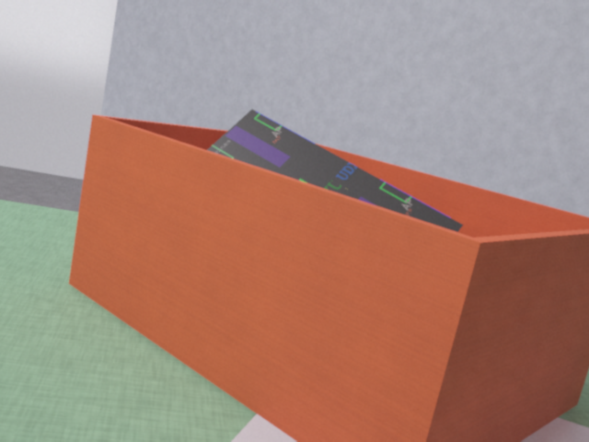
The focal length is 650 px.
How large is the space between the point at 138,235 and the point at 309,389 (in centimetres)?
21.7

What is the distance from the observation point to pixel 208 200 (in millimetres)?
497

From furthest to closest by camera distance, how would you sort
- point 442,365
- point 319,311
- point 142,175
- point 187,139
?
point 187,139 → point 142,175 → point 319,311 → point 442,365

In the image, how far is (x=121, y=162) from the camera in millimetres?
572

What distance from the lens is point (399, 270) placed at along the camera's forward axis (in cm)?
38.6

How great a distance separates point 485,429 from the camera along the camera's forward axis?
0.445 metres

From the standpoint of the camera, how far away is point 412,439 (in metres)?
0.382

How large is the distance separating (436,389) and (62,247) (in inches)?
20.62

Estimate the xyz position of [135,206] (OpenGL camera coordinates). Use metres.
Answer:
(-0.139, 0.012, -0.559)

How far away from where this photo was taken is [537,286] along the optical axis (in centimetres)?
43.8

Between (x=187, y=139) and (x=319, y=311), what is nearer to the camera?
(x=319, y=311)

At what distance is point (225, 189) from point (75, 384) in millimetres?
177

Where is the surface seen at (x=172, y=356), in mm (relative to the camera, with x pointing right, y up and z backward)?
(-101, -112, -531)

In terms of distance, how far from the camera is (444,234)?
36.6cm

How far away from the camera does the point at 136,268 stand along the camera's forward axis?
22.04 inches

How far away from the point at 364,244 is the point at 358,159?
36.9 centimetres

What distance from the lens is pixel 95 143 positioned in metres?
0.601

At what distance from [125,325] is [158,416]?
0.501 feet

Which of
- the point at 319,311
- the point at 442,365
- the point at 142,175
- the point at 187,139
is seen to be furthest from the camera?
the point at 187,139

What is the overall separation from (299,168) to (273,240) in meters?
0.180

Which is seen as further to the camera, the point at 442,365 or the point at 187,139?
the point at 187,139

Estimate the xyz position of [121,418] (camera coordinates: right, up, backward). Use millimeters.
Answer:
(-114, -131, -424)

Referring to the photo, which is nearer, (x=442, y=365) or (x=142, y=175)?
(x=442, y=365)
